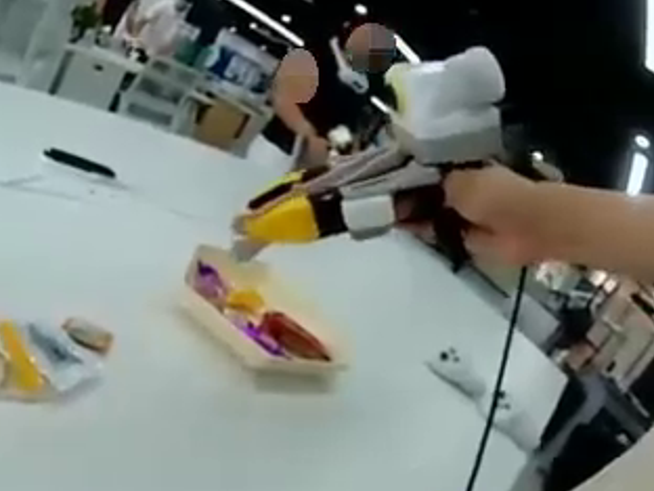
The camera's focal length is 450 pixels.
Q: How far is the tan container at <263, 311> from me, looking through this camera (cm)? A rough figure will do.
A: Approx. 49 cm.
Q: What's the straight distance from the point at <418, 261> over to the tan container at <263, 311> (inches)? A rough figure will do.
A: Approx. 50 in.
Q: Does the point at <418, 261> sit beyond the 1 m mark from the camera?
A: Yes.
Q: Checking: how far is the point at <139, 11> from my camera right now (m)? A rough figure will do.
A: Approx. 3.63 m.
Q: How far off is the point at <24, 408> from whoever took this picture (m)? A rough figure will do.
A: Approx. 0.21 m.
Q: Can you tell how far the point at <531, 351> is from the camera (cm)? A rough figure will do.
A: Approx. 151 cm.
